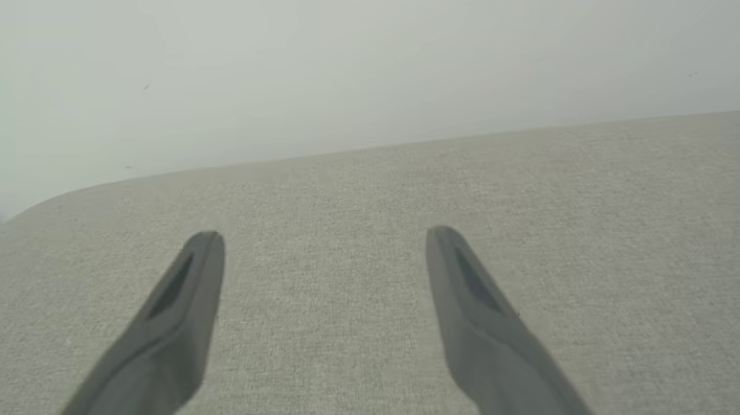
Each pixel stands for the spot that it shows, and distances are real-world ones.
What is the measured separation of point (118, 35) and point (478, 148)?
1.603 feet

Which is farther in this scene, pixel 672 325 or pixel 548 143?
pixel 548 143

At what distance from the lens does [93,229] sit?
0.422 m

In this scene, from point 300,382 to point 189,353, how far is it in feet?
0.578

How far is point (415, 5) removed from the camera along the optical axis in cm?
60.0

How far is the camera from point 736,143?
1.314 feet

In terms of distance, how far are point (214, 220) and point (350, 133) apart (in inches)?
13.04

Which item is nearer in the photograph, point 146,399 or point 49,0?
point 146,399

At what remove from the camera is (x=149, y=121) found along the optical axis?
2.294ft

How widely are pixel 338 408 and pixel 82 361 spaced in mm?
154

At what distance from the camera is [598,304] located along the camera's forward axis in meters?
0.267

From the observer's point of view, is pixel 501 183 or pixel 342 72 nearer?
pixel 501 183

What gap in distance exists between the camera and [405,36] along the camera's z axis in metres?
0.620

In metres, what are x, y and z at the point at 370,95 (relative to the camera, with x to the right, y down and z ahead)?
(0.000, -0.147, 0.663)

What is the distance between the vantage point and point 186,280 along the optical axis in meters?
0.089

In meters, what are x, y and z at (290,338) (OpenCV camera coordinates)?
(-0.043, 0.070, 0.272)

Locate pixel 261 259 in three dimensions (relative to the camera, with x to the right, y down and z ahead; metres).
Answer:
(-0.073, 0.035, 0.339)

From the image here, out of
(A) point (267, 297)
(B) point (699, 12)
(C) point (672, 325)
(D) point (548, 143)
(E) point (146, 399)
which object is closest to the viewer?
(E) point (146, 399)

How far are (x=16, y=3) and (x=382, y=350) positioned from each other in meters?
0.672

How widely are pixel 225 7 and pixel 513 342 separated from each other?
2.066ft

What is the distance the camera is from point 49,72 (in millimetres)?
667

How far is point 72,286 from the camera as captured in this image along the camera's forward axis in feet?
1.132

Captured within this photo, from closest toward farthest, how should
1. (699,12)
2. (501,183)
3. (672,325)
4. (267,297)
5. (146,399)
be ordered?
(146,399), (672,325), (267,297), (501,183), (699,12)
